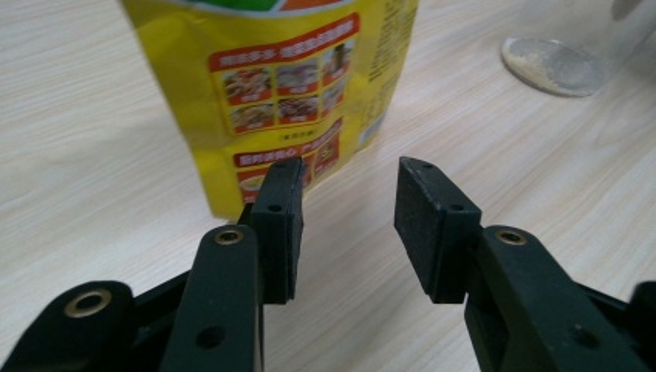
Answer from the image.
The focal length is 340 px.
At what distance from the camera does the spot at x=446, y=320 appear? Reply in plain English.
The distance from the camera to the spot at x=446, y=320 is 5.9 in.
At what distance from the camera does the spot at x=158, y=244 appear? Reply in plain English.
The distance from the camera to the spot at x=158, y=244 is 6.3 in.
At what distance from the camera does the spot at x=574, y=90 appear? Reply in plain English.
The distance from the camera to the spot at x=574, y=90 is 9.5 in.
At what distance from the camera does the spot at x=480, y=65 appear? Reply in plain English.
The distance from the camera to the spot at x=480, y=65 is 10.3 in.
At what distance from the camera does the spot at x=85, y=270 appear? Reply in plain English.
The distance from the camera to the spot at x=85, y=270 is 5.9 in.
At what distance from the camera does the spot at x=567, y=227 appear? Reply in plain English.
The distance from the camera to the spot at x=567, y=227 is 7.1 in.
